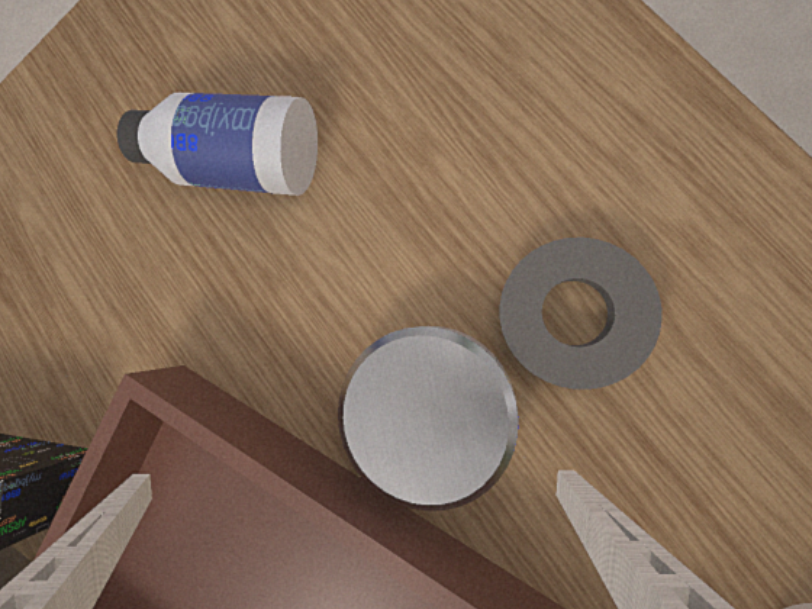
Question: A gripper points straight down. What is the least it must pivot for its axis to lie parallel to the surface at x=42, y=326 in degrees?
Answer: 90

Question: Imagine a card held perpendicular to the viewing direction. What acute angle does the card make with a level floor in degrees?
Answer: 10

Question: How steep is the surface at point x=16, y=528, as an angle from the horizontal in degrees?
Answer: 90

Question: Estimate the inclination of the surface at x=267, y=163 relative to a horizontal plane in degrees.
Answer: 36

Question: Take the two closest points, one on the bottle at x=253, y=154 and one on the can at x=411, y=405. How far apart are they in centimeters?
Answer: 8.9

